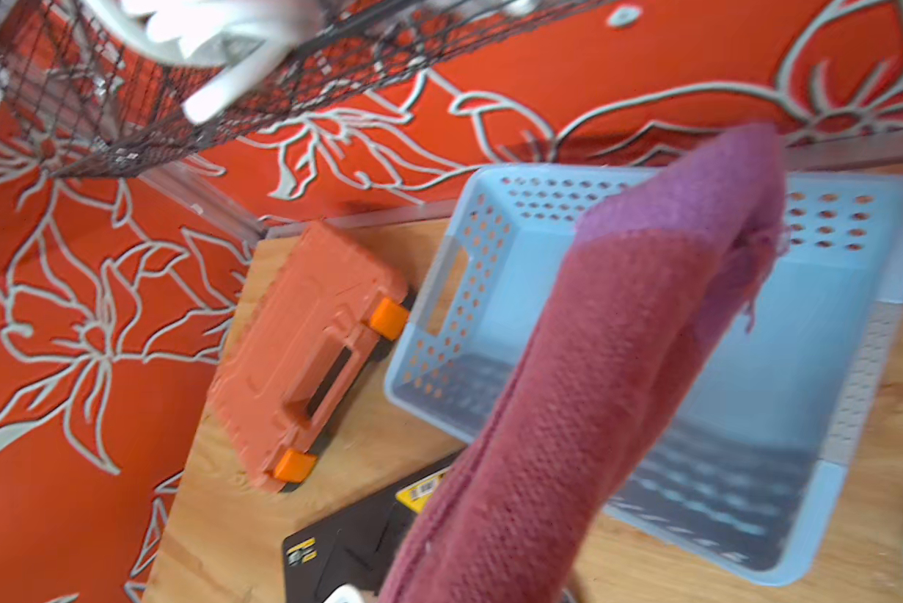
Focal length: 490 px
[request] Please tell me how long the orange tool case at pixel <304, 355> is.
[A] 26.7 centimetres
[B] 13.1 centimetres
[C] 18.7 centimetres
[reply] [A]
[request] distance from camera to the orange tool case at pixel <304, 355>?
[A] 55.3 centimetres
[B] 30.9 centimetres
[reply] [A]
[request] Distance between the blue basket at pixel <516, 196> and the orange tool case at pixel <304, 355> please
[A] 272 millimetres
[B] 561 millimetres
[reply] [A]
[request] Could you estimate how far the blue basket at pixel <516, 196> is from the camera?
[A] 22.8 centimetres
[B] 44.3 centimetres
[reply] [B]
